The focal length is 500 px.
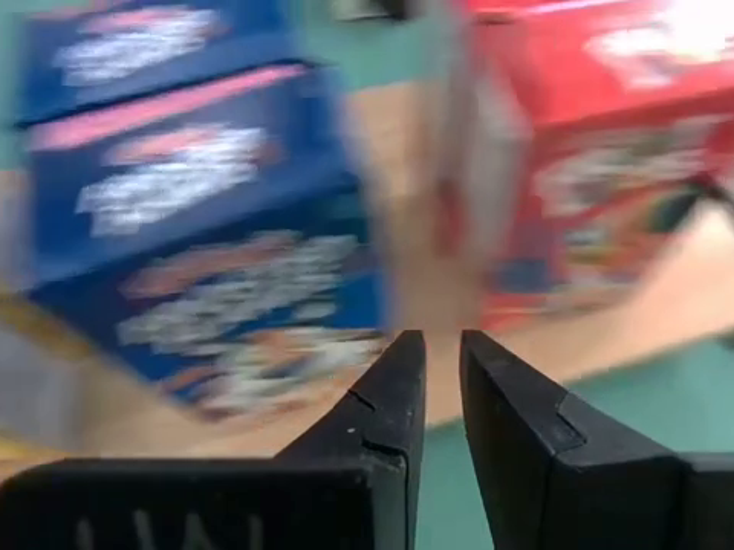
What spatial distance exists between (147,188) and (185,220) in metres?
0.01

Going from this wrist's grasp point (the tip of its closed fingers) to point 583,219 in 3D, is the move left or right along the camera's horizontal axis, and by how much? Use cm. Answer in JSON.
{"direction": "right", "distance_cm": 4.6}

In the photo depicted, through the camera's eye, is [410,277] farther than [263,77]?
Yes

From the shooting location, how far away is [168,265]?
104 mm

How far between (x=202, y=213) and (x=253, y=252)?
0.01 m

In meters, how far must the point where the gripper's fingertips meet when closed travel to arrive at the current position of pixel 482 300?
0.08

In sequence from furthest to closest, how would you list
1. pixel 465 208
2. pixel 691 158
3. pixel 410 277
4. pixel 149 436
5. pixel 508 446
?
pixel 410 277 → pixel 149 436 → pixel 465 208 → pixel 691 158 → pixel 508 446

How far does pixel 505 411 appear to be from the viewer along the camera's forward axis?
7.1 cm

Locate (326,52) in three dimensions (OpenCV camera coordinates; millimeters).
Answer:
(-30, -171, 384)

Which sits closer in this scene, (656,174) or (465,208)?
(656,174)

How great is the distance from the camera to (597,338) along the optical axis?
206 millimetres

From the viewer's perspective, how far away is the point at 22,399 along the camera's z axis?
0.18 m

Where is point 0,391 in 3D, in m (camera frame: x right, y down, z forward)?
(-0.117, 0.037, 0.168)

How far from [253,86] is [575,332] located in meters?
0.16

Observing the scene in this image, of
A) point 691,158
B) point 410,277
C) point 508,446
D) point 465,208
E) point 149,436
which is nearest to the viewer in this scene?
point 508,446

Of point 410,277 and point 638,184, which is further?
point 410,277

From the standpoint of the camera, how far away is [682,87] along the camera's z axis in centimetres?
10.8

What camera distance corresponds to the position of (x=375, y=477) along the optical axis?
0.04 meters

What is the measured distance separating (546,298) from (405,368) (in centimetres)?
12.3

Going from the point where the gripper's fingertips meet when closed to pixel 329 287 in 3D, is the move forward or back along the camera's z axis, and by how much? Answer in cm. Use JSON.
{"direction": "forward", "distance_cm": 2.2}

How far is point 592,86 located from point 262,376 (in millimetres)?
126

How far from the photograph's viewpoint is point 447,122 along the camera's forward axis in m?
0.17

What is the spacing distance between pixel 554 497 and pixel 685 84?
10.1 centimetres

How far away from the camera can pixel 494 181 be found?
13.9 centimetres

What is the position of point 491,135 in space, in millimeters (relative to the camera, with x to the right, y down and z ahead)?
(33, -37, 130)

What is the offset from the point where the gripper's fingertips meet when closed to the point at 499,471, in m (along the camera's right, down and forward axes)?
(0.002, 0.013, -0.032)

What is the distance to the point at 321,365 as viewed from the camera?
0.17 meters
